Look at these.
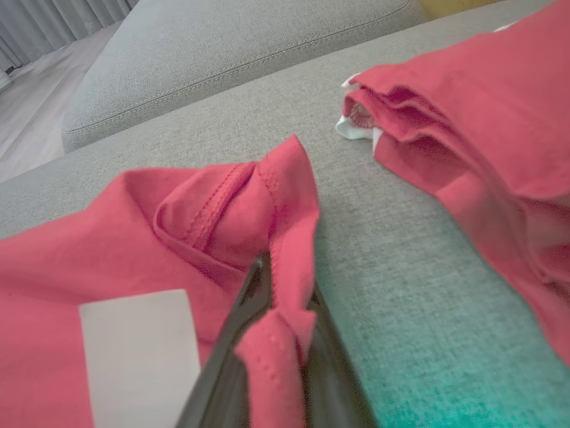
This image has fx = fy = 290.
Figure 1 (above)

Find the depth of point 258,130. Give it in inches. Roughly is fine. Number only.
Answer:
7
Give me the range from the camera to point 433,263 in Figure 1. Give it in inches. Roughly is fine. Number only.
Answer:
4
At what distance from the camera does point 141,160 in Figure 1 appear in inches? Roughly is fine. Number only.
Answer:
7
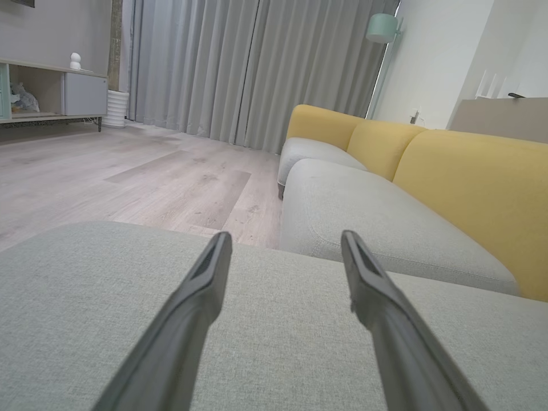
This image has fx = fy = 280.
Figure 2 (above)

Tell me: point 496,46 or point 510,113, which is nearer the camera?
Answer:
point 510,113
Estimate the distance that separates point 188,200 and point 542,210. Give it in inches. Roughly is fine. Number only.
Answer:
57
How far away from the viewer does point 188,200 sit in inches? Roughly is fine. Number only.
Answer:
60
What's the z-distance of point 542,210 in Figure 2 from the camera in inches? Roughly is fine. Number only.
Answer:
26
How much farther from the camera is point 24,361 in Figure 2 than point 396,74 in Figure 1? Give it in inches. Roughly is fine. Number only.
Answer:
3
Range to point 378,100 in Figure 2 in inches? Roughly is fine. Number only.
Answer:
124
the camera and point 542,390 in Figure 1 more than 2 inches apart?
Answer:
yes
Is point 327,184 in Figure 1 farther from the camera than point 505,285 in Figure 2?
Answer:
no
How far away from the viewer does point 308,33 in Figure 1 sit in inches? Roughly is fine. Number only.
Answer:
15
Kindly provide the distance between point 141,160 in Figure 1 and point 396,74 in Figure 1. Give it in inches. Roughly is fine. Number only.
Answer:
6
